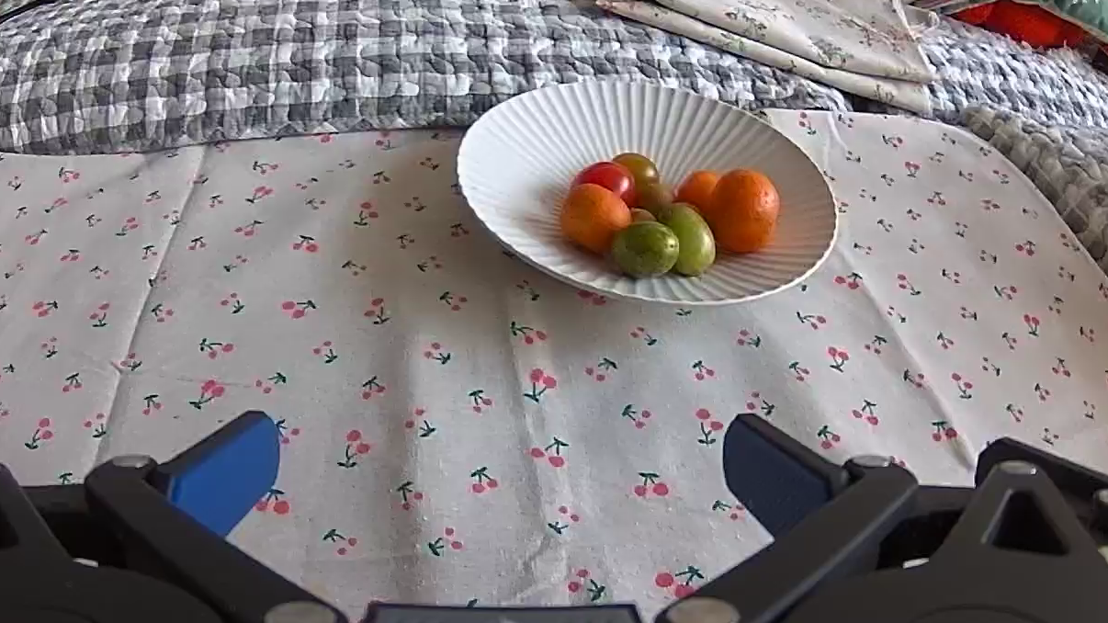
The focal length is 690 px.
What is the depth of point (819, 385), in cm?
30.2
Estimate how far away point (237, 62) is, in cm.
45.3
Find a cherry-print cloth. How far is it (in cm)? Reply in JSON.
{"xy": [497, 434], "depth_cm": 28.5}
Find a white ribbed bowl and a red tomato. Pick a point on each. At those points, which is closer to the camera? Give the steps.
White ribbed bowl: at (527, 147), depth ≈ 41.2 cm
Red tomato: at (614, 176), depth ≈ 37.3 cm
Compare the depths: 37.3 < 41.2
Closer: red tomato
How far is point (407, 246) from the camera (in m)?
0.38
